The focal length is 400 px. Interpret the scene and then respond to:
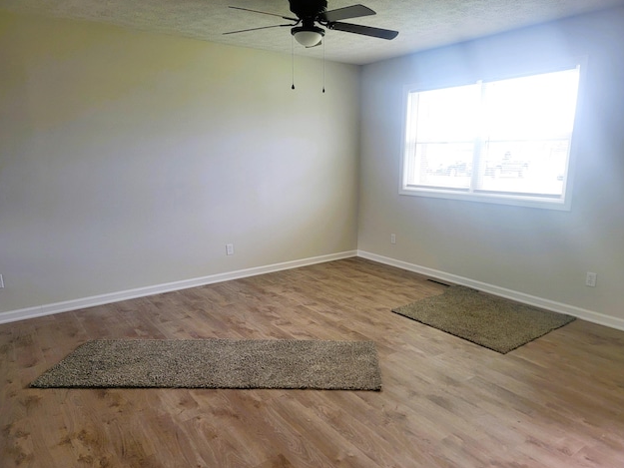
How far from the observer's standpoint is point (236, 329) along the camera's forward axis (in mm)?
3370

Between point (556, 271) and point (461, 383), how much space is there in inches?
72.1

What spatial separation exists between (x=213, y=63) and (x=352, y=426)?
146 inches

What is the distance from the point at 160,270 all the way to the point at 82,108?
170 centimetres

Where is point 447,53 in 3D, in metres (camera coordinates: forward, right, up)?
(4.37, 1.47, 1.96)

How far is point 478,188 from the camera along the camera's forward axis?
170 inches

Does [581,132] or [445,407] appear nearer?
[445,407]

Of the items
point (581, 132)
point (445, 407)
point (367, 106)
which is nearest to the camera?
point (445, 407)

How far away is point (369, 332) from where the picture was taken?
10.9ft

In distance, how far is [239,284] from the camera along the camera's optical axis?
4.52 meters

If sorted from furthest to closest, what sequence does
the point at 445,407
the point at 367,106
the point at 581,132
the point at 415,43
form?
the point at 367,106 → the point at 415,43 → the point at 581,132 → the point at 445,407

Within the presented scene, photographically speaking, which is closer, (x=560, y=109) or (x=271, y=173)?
(x=560, y=109)

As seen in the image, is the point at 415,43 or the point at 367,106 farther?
the point at 367,106

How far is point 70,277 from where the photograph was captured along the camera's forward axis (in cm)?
373

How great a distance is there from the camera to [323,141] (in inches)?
207

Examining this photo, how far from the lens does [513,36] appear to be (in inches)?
148

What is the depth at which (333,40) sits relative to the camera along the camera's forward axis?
4.06 meters

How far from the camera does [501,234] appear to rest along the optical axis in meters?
4.12

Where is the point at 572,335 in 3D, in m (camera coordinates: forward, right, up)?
(3.25, 2.09, -0.82)

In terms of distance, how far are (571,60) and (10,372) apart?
16.1 feet

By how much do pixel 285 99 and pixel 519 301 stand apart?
3.38 meters

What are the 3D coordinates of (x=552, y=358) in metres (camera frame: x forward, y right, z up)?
(2.90, 1.72, -0.89)

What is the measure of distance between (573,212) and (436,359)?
6.27ft
